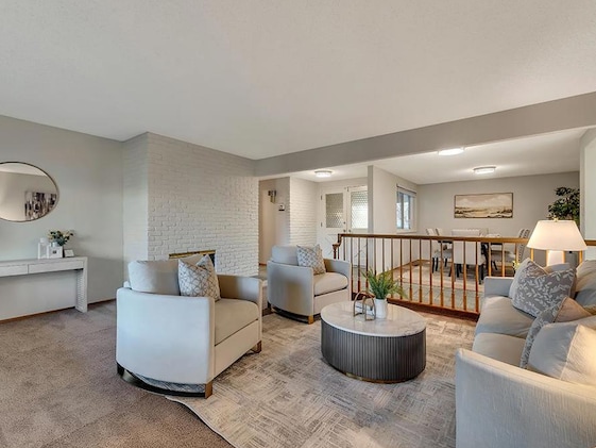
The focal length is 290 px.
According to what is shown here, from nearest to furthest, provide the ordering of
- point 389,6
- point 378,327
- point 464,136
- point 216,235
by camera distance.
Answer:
point 389,6, point 378,327, point 464,136, point 216,235

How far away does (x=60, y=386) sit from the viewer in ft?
6.42

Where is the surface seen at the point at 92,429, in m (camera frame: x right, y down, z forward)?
(-1.15, 1.14, 1.56)

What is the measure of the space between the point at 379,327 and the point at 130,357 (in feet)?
5.98

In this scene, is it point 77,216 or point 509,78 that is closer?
point 509,78

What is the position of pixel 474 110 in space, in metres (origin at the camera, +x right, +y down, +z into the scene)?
(1.91, -1.23, 3.18)

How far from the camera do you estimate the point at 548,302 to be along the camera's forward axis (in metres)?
1.95

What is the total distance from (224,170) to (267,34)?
10.5ft

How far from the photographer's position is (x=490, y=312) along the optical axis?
7.06ft

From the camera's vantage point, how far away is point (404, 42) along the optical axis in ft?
6.47

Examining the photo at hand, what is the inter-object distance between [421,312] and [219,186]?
3558 mm

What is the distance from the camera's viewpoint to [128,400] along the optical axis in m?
1.82

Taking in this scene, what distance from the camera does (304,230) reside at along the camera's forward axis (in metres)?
7.20

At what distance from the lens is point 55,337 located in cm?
278

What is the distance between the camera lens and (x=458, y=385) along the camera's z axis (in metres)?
1.15

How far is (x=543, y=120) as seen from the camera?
3029mm

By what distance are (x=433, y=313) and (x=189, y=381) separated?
119 inches

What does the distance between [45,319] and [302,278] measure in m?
3.09

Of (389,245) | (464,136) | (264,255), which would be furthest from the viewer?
(264,255)

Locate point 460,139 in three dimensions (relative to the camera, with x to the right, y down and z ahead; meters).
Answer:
(1.93, -1.00, 3.48)

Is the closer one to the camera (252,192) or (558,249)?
(558,249)

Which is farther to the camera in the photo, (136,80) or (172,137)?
(172,137)

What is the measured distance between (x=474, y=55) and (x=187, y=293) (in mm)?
2790
